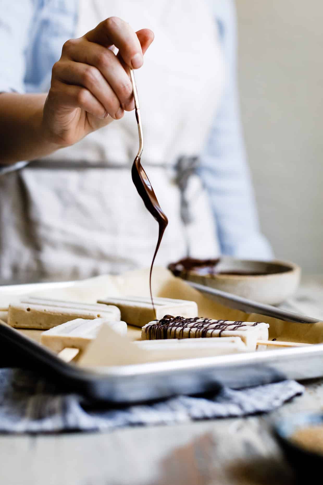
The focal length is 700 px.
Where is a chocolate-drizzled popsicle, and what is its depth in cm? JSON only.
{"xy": [211, 331], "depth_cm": 57.0}
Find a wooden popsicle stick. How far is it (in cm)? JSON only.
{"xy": [281, 343], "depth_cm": 55.0}
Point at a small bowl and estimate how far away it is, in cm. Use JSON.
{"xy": [242, 277], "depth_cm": 74.5}
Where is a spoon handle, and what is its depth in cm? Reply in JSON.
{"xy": [137, 113], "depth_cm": 59.5}
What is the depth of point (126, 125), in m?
0.915
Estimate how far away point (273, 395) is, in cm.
48.7
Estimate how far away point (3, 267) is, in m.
0.916
